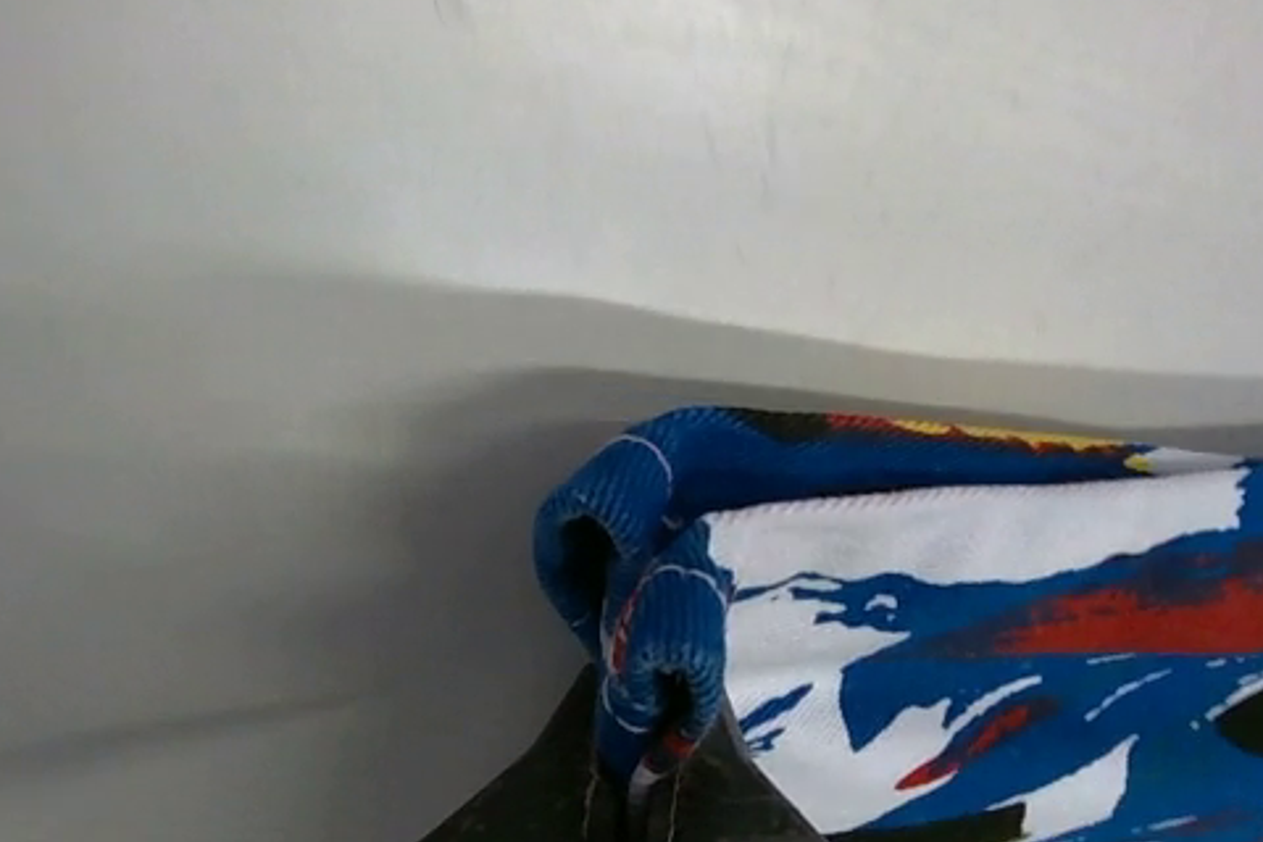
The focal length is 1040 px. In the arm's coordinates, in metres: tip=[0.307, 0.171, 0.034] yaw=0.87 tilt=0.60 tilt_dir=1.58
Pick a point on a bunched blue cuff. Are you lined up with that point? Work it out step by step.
Bunched blue cuff: at (643, 627)
Spot straight below the gripper: (606, 631)
Gap right in the picture ≈ -0.012 m, after correcting for the viewing angle (in raw pixels, the point is right of the landing spot)
Gap up in the picture ≈ 0.027 m
Picture right, in the arm's axes = (cos(yaw), sin(yaw)) = (cos(0.87), sin(0.87)) = (0.645, 0.764)
Picture up, in the arm's axes = (-sin(yaw), cos(yaw)) = (-0.764, 0.645)
Move = gap right × picture right + gap up × picture up = -0.012 × (0.645, 0.764) + 0.027 × (-0.764, 0.645) = (-0.028, 0.008) m
Target = tip + move = (0.307, 0.171) + (-0.028, 0.008) = (0.279, 0.179) m
Length of the move = √((-0.028)² + 0.008²) = 0.029 m
Lined up (within 0.02 m)? 0.029 ≥ 0.02, so no
